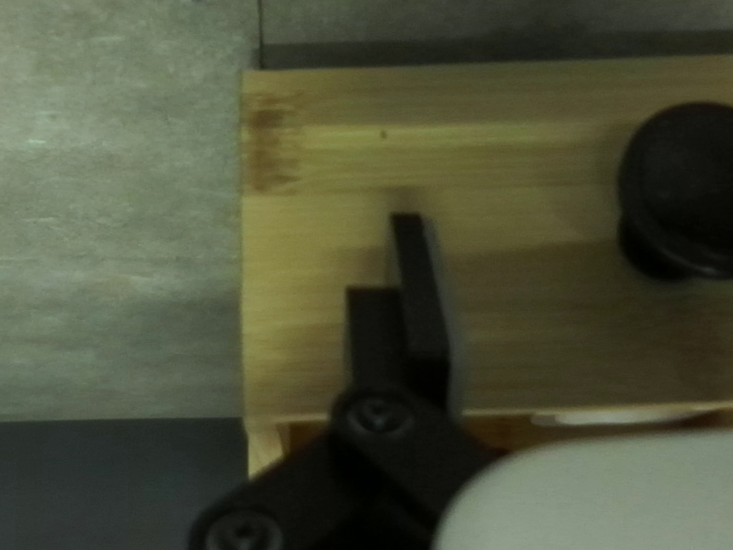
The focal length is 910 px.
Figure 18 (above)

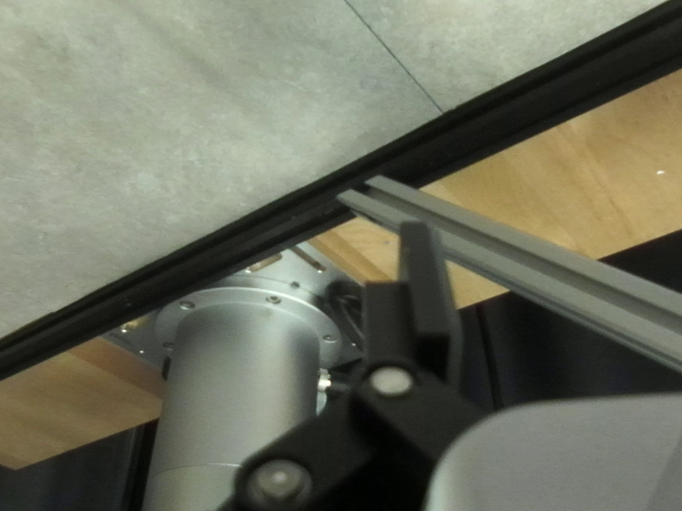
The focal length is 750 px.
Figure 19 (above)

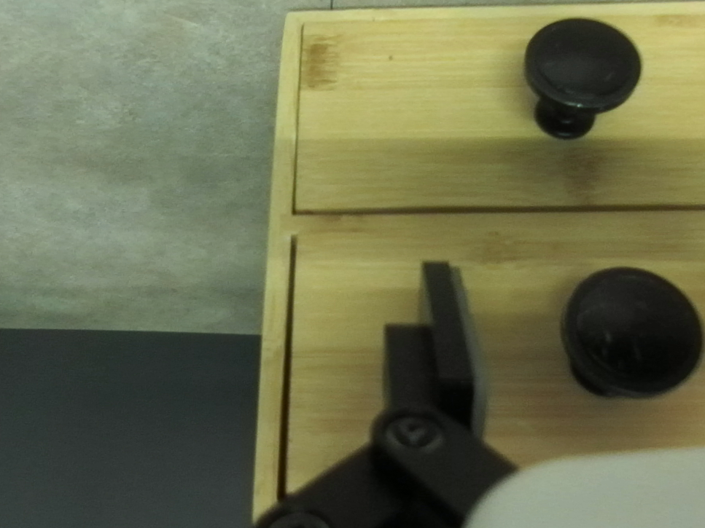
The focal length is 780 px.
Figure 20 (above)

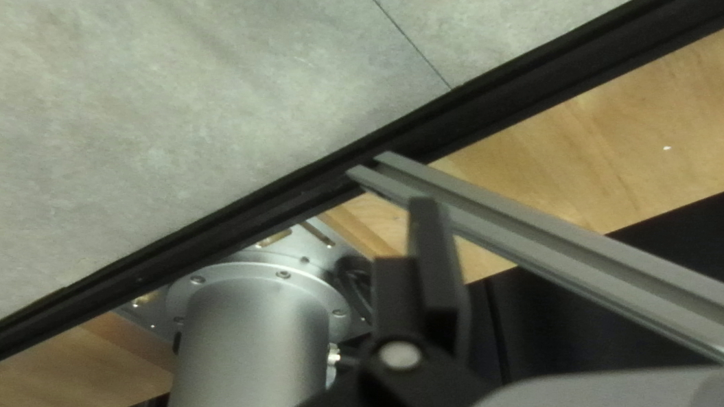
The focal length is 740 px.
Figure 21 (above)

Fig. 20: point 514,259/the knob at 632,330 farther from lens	Point 514,259
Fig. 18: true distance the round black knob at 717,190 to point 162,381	37.0 centimetres
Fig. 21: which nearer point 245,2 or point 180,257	Point 245,2
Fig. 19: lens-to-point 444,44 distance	31.1 centimetres
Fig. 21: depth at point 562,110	35.5 centimetres
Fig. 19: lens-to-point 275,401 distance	43.7 centimetres
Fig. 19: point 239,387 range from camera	43.3 centimetres
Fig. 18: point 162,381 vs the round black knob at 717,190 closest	The round black knob at 717,190
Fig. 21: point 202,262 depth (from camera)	44.1 centimetres
